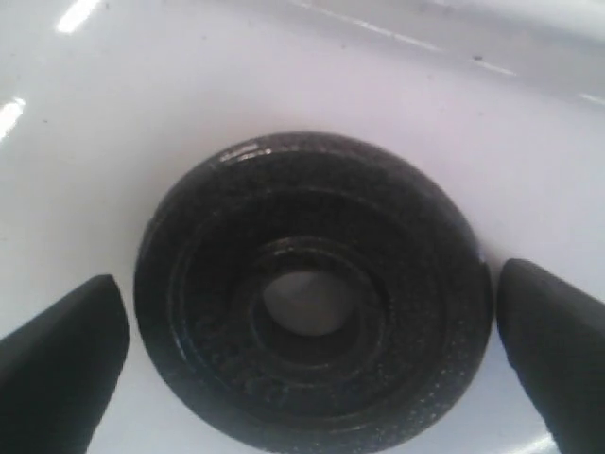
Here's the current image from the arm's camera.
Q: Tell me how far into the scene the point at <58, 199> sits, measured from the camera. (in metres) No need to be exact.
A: about 0.13 metres
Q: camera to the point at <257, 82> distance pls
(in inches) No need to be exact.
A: about 4 inches
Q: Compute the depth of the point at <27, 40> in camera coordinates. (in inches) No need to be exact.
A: about 5 inches
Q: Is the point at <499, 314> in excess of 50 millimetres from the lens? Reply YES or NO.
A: YES
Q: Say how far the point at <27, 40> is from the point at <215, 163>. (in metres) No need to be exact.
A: about 0.06 metres
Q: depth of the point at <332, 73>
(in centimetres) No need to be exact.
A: about 11 centimetres
